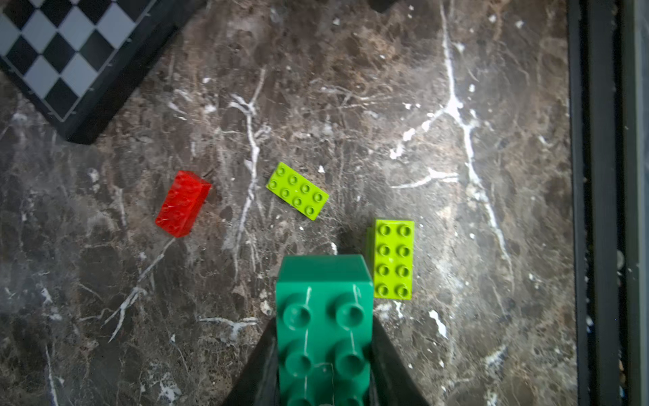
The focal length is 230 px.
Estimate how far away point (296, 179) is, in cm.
24.6
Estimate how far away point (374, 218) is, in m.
0.251
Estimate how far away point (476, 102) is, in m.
0.239
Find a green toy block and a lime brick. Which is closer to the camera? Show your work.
Green toy block: pixel (325, 286), depth ≈ 7.3 cm
Lime brick: pixel (390, 235), depth ≈ 19.5 cm
Compare the depths: 7.3 < 19.5
Answer: green toy block
